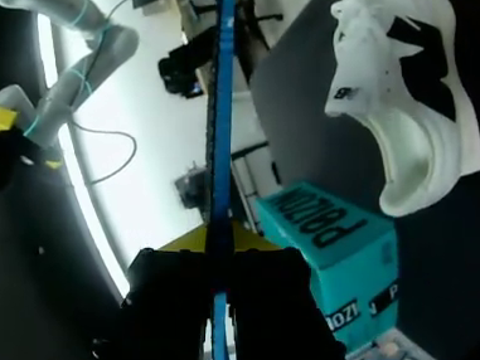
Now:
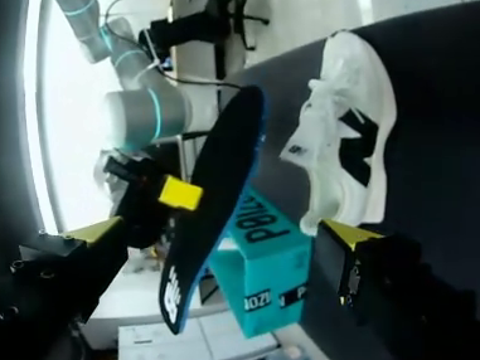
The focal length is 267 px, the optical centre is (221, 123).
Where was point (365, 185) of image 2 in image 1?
[453, 118]
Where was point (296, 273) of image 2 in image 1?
[385, 271]
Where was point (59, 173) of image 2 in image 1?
[117, 222]
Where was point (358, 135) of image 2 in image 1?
[419, 49]
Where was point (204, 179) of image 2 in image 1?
moved
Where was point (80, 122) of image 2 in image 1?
[126, 169]
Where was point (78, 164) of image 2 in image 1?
[134, 209]
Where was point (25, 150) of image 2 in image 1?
[77, 207]
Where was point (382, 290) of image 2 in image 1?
on the gripper
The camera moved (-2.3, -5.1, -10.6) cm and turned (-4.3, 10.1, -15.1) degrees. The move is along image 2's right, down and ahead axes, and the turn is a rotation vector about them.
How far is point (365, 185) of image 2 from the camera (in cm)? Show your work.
Match in image 1: (453, 118)
Lens distortion: too large to triangulate
Depth ≈ 30.8 cm
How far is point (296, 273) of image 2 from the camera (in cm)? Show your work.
Match in image 1: (385, 271)
Lens distortion: too large to triangulate
Depth ≈ 51.3 cm
